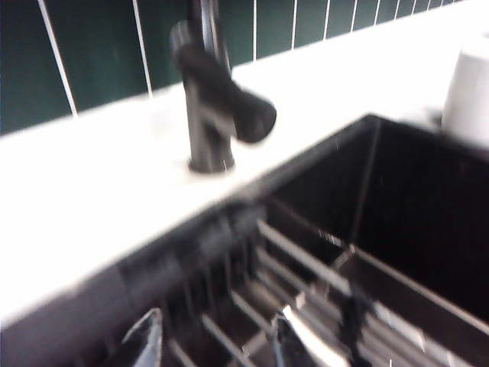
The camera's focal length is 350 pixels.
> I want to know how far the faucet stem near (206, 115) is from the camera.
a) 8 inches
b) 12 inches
b)
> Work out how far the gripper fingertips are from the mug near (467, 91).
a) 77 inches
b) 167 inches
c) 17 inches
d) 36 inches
c)
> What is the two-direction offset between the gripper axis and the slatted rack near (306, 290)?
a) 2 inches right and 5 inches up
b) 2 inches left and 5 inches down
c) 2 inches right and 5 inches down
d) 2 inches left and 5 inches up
c)
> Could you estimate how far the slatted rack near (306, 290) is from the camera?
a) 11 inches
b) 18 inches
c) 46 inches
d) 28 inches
a)
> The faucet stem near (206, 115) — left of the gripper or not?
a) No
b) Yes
b)
